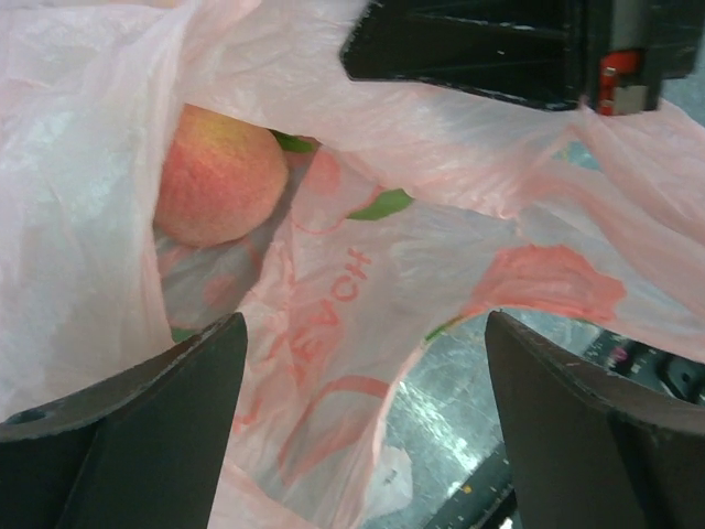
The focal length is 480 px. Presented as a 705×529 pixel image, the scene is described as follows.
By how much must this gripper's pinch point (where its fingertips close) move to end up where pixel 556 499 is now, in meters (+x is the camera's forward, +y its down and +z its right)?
(-0.056, 0.028, 0.037)

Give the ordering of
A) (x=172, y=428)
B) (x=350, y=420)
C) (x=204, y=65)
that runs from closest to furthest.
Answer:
(x=172, y=428) → (x=204, y=65) → (x=350, y=420)

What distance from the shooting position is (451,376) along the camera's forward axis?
28.8 centimetres

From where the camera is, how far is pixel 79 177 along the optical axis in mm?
137

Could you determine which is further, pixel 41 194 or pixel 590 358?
pixel 590 358

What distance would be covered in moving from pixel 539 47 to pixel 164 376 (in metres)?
0.125

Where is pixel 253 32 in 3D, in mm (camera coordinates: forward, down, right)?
(158, -76, -32)

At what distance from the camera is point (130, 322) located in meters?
0.145

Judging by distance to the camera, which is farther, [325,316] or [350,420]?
[325,316]

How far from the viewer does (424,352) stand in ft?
0.945

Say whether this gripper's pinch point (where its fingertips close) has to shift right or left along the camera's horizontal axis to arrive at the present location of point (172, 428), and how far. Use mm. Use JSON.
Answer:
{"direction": "left", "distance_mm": 40}

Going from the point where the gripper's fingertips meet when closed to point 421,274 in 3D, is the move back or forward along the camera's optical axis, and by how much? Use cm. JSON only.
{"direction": "forward", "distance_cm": 9.2}

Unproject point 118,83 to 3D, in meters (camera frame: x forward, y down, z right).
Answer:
(0.133, -0.050, -0.064)

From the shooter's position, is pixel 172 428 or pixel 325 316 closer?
pixel 172 428

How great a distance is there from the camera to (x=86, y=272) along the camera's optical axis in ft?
0.460

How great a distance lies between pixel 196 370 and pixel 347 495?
0.140 metres

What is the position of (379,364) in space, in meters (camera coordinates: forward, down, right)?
(0.233, 0.049, 0.013)

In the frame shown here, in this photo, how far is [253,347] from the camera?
0.240 m

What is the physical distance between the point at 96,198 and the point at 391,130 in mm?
100

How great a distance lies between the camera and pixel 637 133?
0.119 m

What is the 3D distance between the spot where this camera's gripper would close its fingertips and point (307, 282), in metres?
0.115

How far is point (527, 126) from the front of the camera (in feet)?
0.516

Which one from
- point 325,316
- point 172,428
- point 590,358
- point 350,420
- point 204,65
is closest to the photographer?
point 172,428

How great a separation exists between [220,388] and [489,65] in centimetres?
11.8

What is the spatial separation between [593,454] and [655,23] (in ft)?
0.289

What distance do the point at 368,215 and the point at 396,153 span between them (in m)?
0.073

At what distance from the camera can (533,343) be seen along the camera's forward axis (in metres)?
0.114
